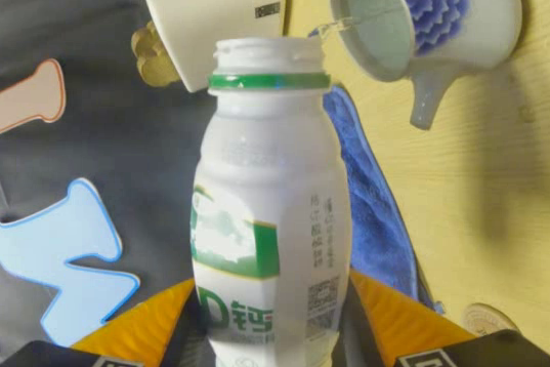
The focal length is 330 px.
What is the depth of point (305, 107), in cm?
9.2
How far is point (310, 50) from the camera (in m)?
0.09
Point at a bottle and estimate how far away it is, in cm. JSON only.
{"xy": [268, 214], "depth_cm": 8.6}
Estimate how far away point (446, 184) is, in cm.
24.5
